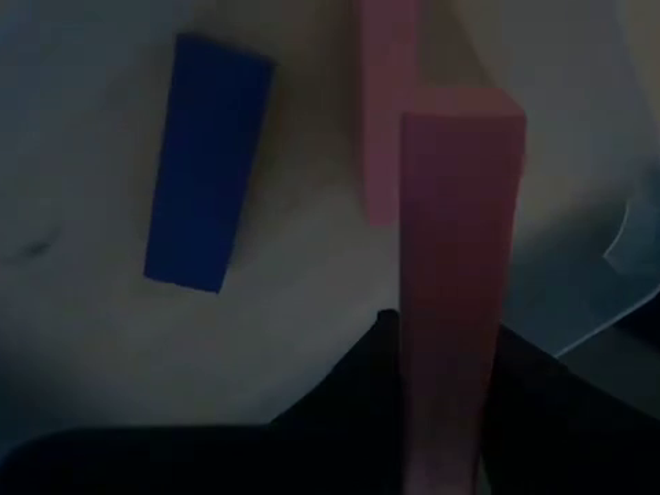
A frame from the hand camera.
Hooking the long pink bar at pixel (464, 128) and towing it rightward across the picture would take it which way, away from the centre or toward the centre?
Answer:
away from the centre
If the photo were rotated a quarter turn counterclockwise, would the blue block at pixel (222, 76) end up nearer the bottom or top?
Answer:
bottom
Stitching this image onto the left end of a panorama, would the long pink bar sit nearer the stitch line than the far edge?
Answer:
yes
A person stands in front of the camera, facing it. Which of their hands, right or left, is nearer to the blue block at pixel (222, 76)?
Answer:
right
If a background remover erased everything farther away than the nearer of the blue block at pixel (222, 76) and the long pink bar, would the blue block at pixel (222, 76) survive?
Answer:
no
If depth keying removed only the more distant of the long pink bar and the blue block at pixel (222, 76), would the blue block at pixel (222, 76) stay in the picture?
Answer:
no
